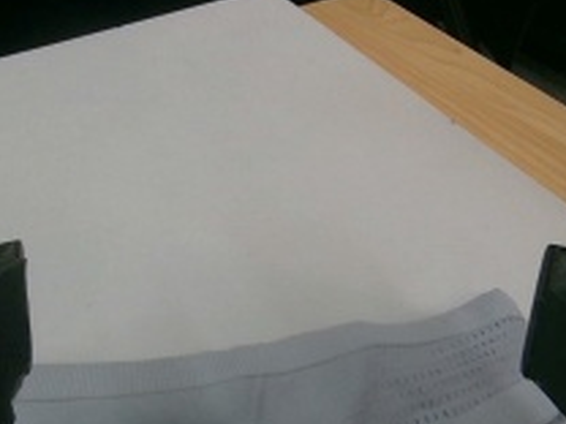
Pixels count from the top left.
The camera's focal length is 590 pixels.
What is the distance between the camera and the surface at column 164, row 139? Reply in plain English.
Its depth is about 12.7 in.
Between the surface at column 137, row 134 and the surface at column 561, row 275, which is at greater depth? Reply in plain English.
It would be the surface at column 137, row 134.
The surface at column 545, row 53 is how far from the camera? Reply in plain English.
Maybe 56.0 in.
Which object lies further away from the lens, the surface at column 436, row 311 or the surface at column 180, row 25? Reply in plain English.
That would be the surface at column 180, row 25.
